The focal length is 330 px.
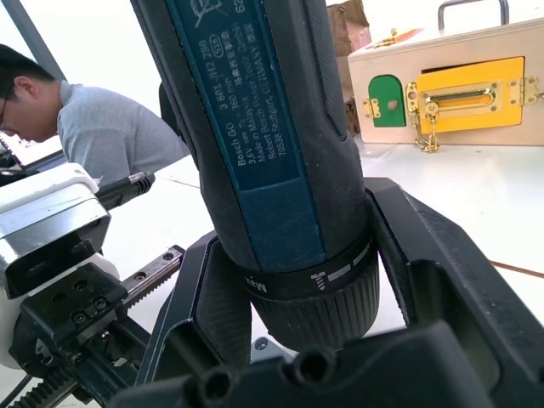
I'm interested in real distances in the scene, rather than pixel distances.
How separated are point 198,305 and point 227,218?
18 millimetres

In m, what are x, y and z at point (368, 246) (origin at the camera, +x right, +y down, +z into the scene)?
(0.022, 0.010, 0.076)

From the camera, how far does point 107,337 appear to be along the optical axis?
0.13 m

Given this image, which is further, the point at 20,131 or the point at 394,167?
the point at 20,131

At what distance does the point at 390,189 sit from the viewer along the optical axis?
7.8 cm

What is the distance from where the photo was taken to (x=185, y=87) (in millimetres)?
60

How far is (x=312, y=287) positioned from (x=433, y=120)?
35.8cm

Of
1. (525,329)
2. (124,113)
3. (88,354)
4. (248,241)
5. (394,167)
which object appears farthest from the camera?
(124,113)

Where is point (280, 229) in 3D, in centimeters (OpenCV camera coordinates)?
(0.2, 0.6, 6.6)

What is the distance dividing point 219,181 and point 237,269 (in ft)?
0.08

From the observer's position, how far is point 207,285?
0.226 ft

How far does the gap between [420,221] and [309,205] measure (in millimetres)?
22

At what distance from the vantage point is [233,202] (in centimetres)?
6.6

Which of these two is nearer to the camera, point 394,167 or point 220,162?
point 220,162

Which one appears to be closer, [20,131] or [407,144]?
[407,144]

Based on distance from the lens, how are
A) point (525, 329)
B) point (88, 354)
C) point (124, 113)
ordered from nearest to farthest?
1. point (525, 329)
2. point (88, 354)
3. point (124, 113)

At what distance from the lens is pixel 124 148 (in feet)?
2.90

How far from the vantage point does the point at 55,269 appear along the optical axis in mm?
128

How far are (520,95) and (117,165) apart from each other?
0.87 metres

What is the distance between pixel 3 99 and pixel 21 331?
998 millimetres

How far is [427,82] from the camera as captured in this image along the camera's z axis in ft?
1.17

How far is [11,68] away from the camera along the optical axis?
85.6cm

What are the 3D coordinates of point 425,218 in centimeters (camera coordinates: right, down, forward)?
(3.0, 0.3, 6.6)
